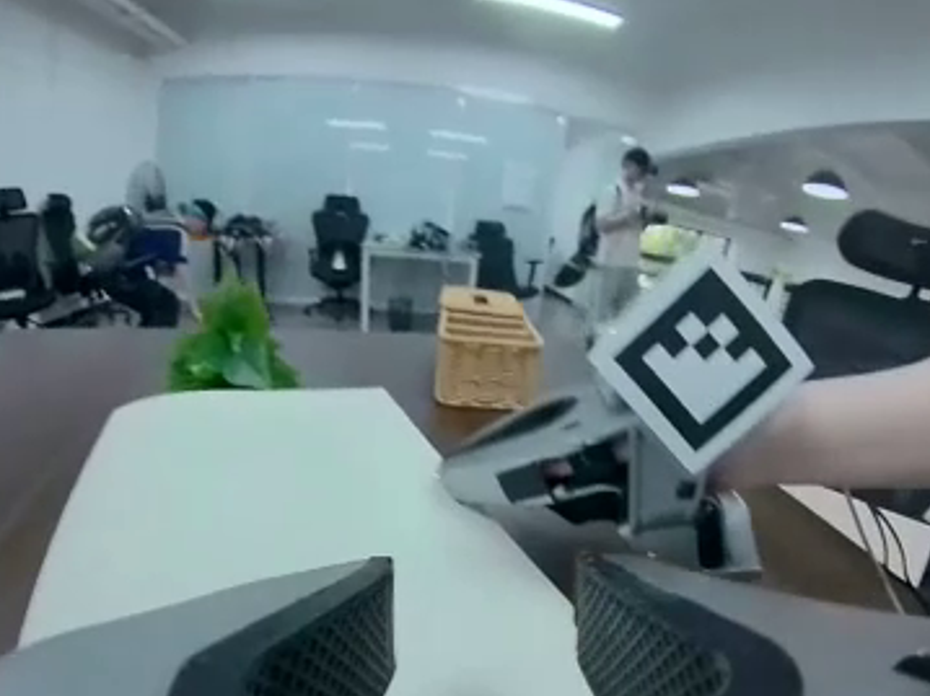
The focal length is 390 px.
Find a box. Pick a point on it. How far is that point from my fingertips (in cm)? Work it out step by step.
Where the fingertips would meet: at (504, 547), depth ≈ 11.0 cm
Box: at (488, 340), depth ≈ 46.6 cm
Forward = object depth - fingertip depth = 46.6 - 11.0 = 35.6 cm
Right of the fingertips ≈ 0.5 cm
Down from the fingertips ≈ -8.6 cm
Distance = √(forward² + right² + down²) = √(35.6² + 0.5² + (-8.6)²) = 36.6 cm
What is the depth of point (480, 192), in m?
3.986
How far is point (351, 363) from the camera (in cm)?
58.3
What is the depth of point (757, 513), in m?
0.343
